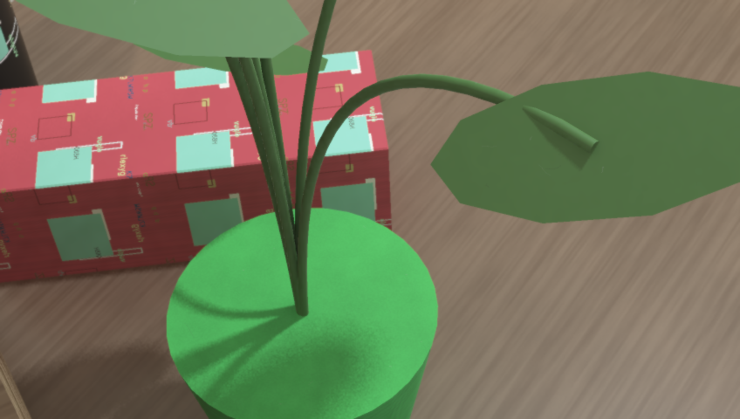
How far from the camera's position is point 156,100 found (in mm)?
665

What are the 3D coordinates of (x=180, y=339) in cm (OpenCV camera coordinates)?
(-8.1, 5.5, 52.4)

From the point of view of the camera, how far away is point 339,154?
0.635 m

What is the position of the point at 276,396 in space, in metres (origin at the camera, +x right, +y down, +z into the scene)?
(-0.038, 0.076, 0.504)

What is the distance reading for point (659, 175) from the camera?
303mm

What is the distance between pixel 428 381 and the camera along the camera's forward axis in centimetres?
62.9

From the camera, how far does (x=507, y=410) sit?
616mm

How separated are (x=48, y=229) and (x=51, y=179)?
0.034 meters

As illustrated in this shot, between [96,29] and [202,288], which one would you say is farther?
[202,288]

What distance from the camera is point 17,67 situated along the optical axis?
2.326 ft

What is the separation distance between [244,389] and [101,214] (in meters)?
0.182

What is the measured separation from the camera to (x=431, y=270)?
2.216 ft

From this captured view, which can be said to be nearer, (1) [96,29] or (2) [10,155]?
(1) [96,29]

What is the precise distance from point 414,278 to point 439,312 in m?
0.120

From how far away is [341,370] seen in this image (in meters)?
0.511

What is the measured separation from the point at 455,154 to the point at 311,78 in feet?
0.371

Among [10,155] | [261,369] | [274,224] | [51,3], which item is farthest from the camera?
[10,155]

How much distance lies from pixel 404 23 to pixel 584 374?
287 millimetres

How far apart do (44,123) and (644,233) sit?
1.090 ft

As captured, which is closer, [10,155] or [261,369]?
[261,369]

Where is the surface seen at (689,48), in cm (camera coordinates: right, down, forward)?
(20.2, -10.2, 78.2)

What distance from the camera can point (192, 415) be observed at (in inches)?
24.48

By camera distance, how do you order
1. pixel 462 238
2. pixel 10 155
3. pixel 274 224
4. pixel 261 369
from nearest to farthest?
pixel 261 369, pixel 274 224, pixel 10 155, pixel 462 238
